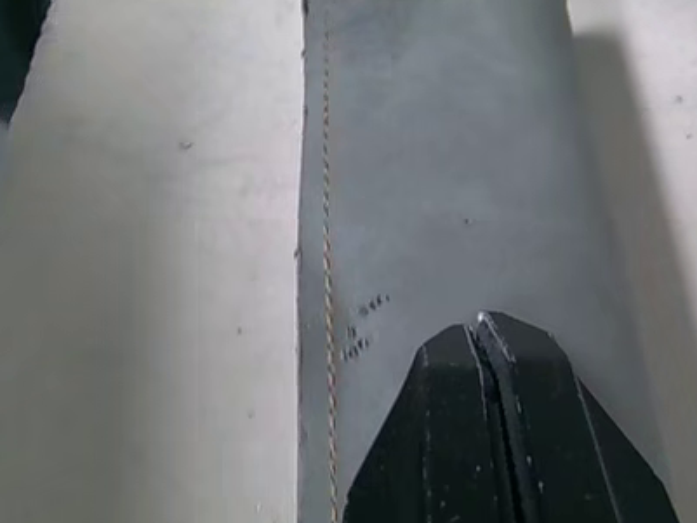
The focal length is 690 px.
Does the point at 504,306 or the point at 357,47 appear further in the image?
the point at 357,47

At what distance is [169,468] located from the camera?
4.55 inches

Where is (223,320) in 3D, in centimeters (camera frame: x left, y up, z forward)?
(2.2, -1.1, 12.5)

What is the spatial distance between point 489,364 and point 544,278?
0.033m

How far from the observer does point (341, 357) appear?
107 millimetres

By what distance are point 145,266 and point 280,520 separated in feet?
0.205

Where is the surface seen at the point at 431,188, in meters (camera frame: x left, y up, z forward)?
(-0.014, 0.012, 0.113)

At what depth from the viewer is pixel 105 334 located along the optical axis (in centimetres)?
13.7

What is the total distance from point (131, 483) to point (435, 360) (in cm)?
6.7

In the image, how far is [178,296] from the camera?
0.438 ft

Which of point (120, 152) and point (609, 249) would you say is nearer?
point (609, 249)

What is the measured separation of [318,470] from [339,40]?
8.8 cm

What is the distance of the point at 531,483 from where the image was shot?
59 mm

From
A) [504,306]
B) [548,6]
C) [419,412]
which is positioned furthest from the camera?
[548,6]

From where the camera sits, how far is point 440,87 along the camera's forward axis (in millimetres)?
126

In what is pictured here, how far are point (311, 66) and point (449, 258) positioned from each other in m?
0.061

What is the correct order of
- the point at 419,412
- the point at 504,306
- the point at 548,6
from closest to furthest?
the point at 419,412 → the point at 504,306 → the point at 548,6

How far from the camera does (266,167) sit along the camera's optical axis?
0.139 metres

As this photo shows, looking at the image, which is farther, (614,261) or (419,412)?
(614,261)

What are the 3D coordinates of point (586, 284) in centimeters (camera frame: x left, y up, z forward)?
(-3.8, -0.4, 10.6)

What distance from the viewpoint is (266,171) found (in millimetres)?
138

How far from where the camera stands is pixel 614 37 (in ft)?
0.452

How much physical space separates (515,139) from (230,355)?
6.2 cm
